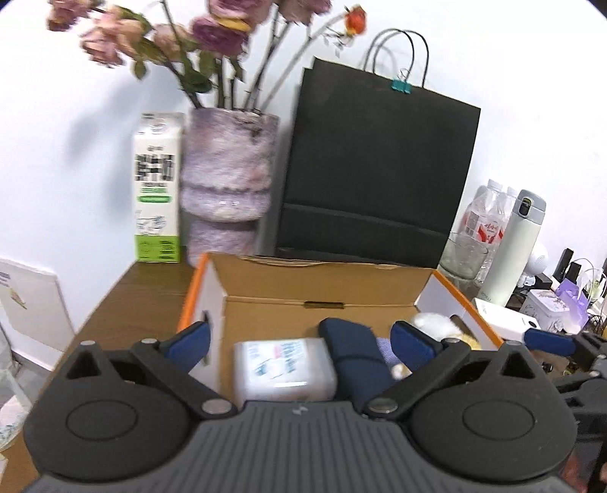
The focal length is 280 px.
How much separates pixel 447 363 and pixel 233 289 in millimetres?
317

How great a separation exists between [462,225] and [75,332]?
1.05m

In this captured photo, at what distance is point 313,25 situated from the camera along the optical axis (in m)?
0.35

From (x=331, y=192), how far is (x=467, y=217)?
0.32 m

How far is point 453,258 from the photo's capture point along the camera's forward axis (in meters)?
0.43

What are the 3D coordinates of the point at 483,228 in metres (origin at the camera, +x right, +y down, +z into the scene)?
(0.349, -0.050, 0.460)

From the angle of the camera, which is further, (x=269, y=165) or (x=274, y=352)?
(x=269, y=165)

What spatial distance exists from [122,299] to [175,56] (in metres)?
0.33

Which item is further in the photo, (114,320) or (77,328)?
(77,328)

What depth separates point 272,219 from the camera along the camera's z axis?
49.2cm

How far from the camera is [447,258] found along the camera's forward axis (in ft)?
1.46

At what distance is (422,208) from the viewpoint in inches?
14.96

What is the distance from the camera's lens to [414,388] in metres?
0.07

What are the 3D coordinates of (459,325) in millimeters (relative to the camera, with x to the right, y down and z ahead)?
(211, 95, 326)

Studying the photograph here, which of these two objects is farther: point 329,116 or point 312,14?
point 329,116

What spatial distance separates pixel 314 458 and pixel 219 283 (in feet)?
1.06

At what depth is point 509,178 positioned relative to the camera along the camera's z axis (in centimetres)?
47.0

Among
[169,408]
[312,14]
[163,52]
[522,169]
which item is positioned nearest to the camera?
[169,408]

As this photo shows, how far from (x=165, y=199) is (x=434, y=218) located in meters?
0.40

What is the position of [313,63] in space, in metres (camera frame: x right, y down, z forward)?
(0.017, -0.240, 0.299)

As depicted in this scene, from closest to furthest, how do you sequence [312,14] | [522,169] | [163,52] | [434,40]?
[312,14], [163,52], [434,40], [522,169]

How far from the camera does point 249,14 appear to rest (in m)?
0.20

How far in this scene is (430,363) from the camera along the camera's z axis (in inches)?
3.10
